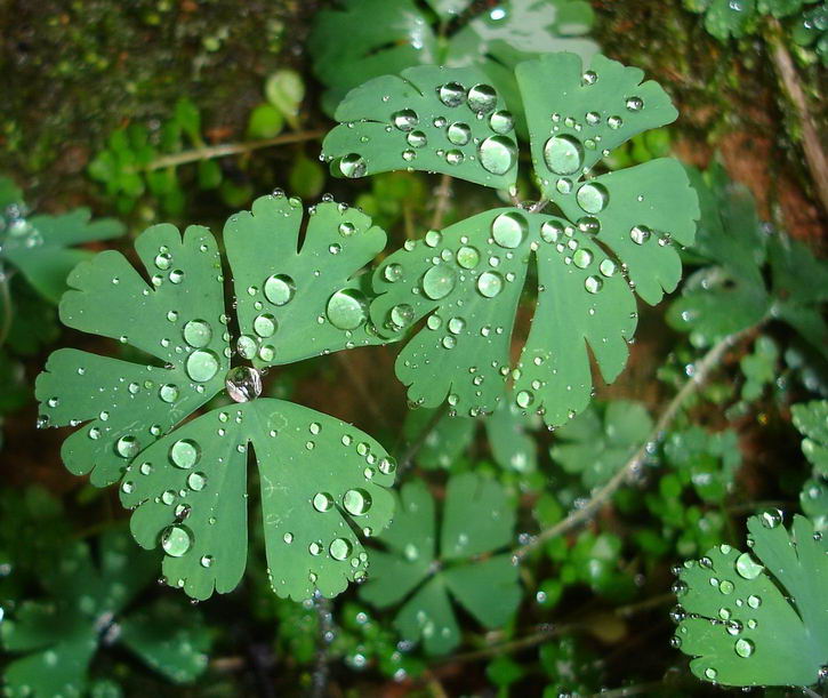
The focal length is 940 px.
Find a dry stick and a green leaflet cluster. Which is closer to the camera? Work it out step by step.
Dry stick: at (642, 451), depth ≈ 16.9 cm
Green leaflet cluster: at (200, 369), depth ≈ 13.0 cm
Compare the depths: 13.0 < 16.9
Closer to the camera: green leaflet cluster
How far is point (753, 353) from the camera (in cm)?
17.0
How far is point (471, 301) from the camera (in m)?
0.12
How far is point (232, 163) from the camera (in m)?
0.18
